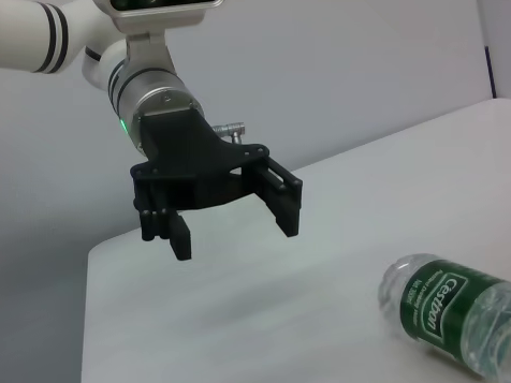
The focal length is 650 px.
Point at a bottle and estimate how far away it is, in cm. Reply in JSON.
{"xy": [462, 315], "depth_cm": 39.7}
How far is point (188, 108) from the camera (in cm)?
46.1
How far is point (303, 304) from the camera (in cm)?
57.0
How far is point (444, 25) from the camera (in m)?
0.873
